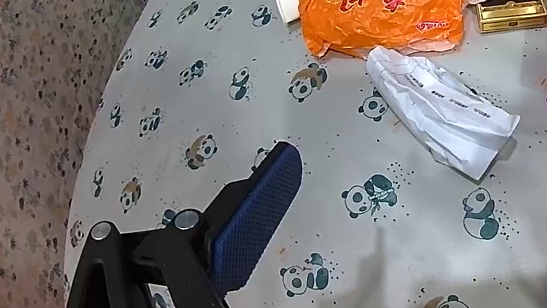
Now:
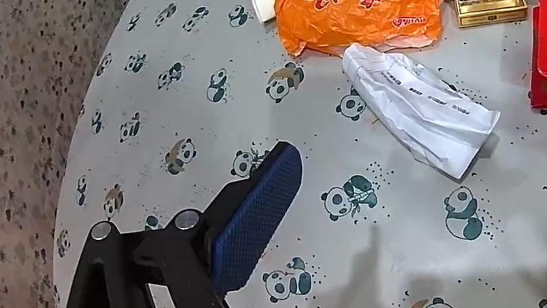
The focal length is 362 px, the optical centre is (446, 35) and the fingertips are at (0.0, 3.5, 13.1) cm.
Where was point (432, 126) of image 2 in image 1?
[453, 128]
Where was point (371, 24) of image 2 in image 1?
[395, 27]
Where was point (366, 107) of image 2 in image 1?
[388, 108]
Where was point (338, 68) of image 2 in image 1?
[362, 70]
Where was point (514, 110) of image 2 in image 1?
[533, 115]
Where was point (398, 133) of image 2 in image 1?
[419, 134]
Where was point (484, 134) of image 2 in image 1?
[503, 137]
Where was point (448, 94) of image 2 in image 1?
[469, 97]
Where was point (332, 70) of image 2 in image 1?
[355, 71]
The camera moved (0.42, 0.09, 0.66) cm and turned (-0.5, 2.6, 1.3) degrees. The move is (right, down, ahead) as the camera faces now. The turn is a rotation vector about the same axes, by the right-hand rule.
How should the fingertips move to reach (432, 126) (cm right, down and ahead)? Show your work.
Match in image 1: (453, 128)
Lens distortion: small
Corrected for the turn = (453, 128) rotated by (0.5, -2.6, -1.3) degrees = (439, 125)
Shift in x = 439 - 432 = 7 px, too small to triangulate
Estimated depth: about 20.7 cm
Right of the camera = (x - centre x) * depth / focal length = (432 - 446) * 20.7 / 362 = -0.8 cm
Down from the camera = (y - centre y) * depth / focal length = (126 - 35) * 20.7 / 362 = 5.2 cm
Offset = (right, down, depth) - fingertips = (-0.8, 5.2, 20.7) - (0.0, 3.5, 13.1) = (-0.8, 1.7, 7.6) cm
If I closed now, would that point be between the fingertips? no
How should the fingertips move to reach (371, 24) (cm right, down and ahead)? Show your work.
Match in image 1: (395, 27)
Lens distortion: small
Corrected for the turn = (395, 27) rotated by (0.5, -2.6, -1.3) degrees = (378, 25)
Shift in x = 378 - 371 = 7 px, too small to triangulate
Estimated depth: about 26.9 cm
Right of the camera = (x - centre x) * depth / focal length = (371 - 446) * 26.9 / 362 = -5.6 cm
Down from the camera = (y - centre y) * depth / focal length = (24 - 35) * 26.9 / 362 = -0.8 cm
Offset = (right, down, depth) - fingertips = (-5.6, -0.8, 26.9) - (0.0, 3.5, 13.1) = (-5.6, -4.3, 13.8) cm
If I closed now, would that point be between the fingertips? no
